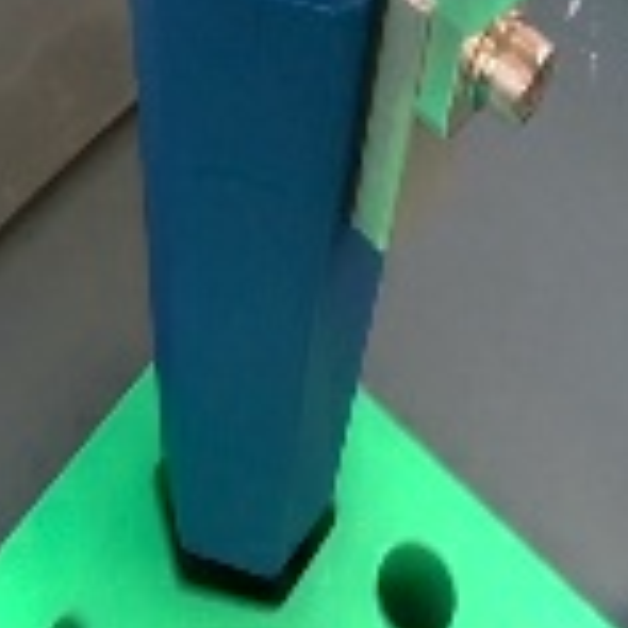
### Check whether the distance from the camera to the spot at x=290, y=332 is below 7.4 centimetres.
No

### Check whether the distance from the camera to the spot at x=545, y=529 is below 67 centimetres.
Yes

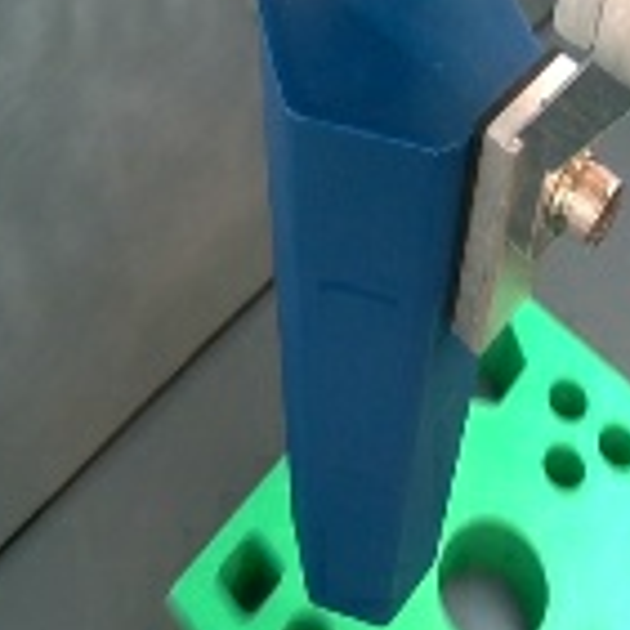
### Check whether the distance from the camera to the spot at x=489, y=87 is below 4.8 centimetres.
No

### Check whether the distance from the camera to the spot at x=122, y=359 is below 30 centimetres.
No

